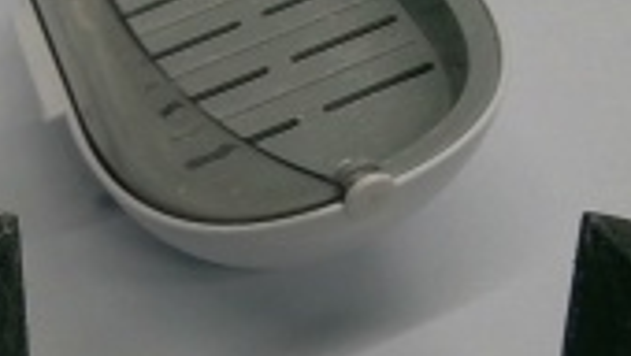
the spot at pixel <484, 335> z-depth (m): 0.191
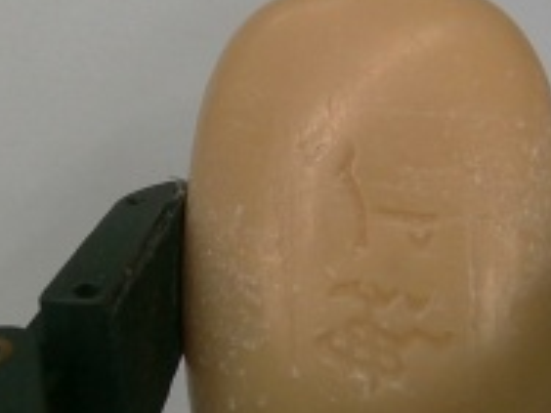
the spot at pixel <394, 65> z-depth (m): 0.080
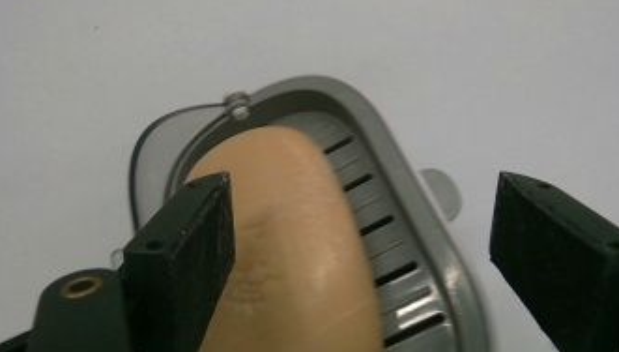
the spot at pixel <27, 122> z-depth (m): 0.210
